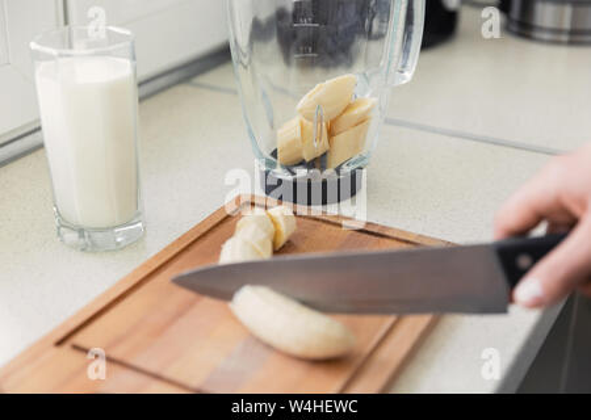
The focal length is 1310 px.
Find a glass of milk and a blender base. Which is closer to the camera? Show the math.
Glass of milk: at (91, 134), depth ≈ 90.2 cm
Blender base: at (313, 188), depth ≈ 101.5 cm
Compare the depths: 90.2 < 101.5
Closer to the camera: glass of milk
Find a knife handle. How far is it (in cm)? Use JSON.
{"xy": [524, 253], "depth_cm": 80.0}
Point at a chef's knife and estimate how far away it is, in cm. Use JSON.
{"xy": [386, 277], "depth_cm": 82.2}
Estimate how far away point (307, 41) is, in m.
0.981
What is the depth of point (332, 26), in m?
0.980
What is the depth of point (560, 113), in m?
1.260
